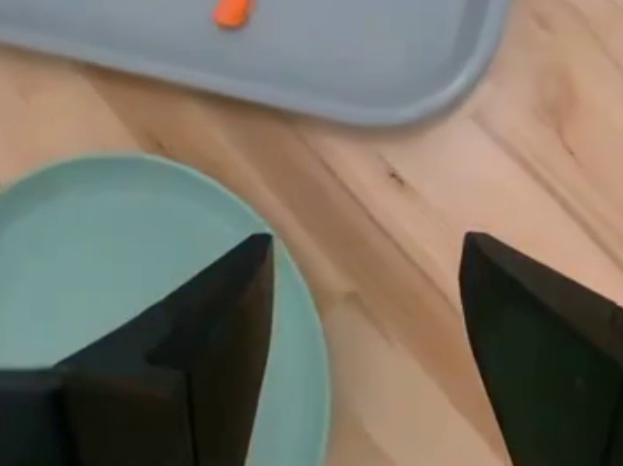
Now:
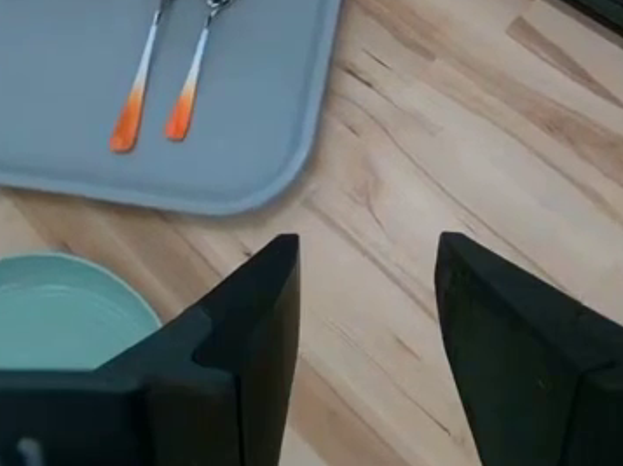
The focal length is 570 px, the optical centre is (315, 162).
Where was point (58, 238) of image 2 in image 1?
[149, 133]
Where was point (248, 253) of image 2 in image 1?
[395, 176]
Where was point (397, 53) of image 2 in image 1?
out of view
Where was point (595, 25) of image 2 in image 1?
out of view
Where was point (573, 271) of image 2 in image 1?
out of view
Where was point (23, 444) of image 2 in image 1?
on the gripper
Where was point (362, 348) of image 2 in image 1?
hidden
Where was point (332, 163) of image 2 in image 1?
[513, 67]
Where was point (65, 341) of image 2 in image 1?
[163, 261]
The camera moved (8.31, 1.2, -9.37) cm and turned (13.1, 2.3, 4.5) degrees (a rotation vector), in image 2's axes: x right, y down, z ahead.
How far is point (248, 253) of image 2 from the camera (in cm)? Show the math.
Match in image 1: (395, 176)
Lens distortion: small
Without the rotation = (395, 176) rotated by (-13.1, -2.3, -4.5) degrees = (380, 303)
Disparity in x = 380 - 248 = 132 px
Pixels from centre = 380 - 315 = 65 px
Depth = (focal length × move right - pixels from centre × move ahead) / disparity = (570 × 8.31 - 65 × (-9.37)) / 132 = (4736.7 - (-609.05)) / 132 = 5345.75 / 132 = 40.5 cm
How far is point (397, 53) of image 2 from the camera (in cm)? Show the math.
Match in image 1: out of view, so can't triangulate
Estimated depth ≈ 44.1 cm
